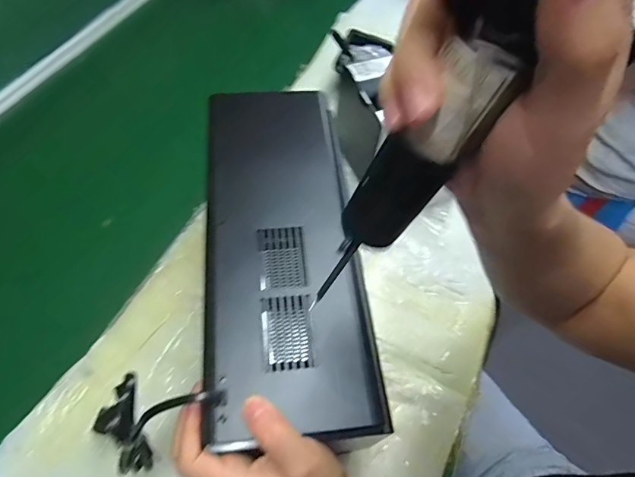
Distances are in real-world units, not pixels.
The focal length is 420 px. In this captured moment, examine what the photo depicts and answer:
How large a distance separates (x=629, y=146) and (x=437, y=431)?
31.26 inches

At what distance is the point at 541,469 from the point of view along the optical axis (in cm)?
53.9

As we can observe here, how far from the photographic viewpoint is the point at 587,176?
98.6 centimetres

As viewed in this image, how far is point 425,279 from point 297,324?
0.966ft

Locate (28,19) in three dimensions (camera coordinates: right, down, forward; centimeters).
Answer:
(-71.9, -54.5, 105.5)

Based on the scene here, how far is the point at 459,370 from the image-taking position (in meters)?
0.517

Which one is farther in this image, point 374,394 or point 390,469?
point 390,469

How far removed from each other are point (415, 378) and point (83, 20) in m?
1.307

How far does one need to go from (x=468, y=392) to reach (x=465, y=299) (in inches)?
4.67

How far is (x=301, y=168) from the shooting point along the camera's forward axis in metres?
0.441

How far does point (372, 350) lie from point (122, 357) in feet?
1.052

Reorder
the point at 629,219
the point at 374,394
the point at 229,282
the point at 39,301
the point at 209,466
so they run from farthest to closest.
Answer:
the point at 629,219 > the point at 39,301 > the point at 229,282 > the point at 374,394 > the point at 209,466

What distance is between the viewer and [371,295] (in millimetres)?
561

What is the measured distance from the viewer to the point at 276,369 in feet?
1.032

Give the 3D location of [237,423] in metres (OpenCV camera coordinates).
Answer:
(-0.055, 0.128, 0.293)

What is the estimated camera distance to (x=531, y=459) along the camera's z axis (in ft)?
1.859

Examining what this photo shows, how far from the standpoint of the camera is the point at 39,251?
0.741 metres

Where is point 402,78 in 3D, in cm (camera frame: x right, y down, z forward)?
(3.2, -6.0, 16.0)

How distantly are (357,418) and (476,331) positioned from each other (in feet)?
0.996

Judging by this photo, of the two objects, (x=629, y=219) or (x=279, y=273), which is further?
(x=629, y=219)

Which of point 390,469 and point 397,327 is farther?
point 397,327

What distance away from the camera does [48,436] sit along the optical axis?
0.448 meters

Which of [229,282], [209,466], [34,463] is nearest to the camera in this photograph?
[209,466]
